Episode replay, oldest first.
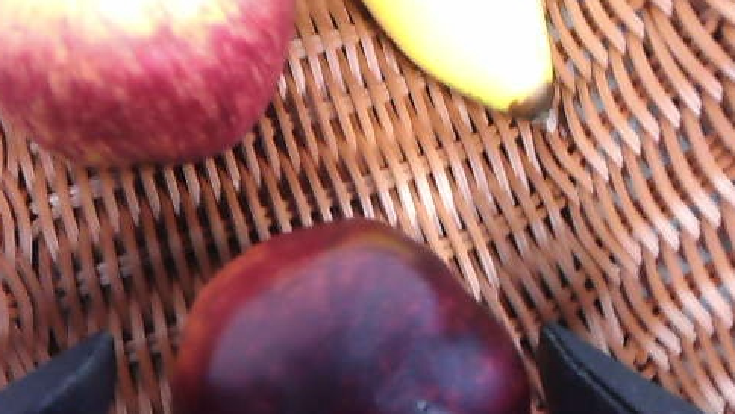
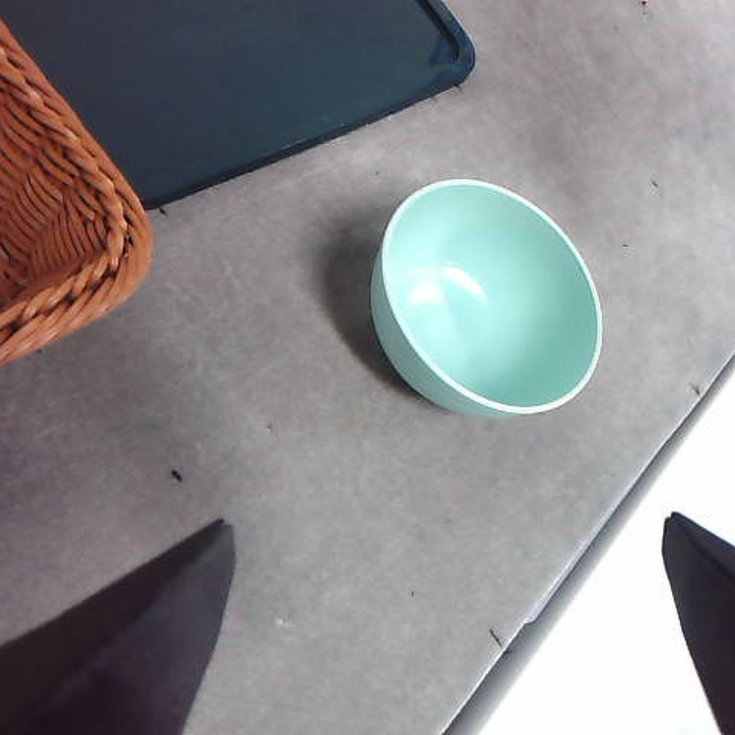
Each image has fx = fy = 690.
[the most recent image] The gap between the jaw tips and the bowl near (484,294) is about 273 millimetres.
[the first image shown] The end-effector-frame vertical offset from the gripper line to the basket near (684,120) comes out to 32 millimetres up.
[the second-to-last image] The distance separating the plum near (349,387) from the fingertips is 21 millimetres.
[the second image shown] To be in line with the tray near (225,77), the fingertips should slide 116 millimetres to the left.
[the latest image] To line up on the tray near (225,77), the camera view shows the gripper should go up.
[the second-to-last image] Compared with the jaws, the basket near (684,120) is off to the right.
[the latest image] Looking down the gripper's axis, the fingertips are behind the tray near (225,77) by 281 millimetres.
